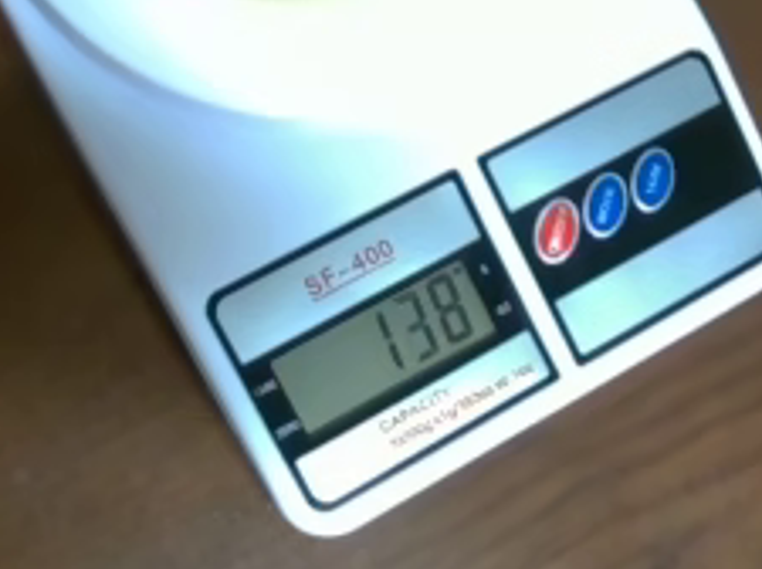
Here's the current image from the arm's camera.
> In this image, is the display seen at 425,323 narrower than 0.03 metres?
Yes
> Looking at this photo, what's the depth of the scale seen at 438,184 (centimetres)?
Approximately 25.5 centimetres
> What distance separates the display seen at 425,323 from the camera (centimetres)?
Approximately 25.4 centimetres
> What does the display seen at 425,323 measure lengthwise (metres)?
Approximately 0.051 metres
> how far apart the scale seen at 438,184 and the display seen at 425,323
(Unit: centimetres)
Approximately 3.2 centimetres
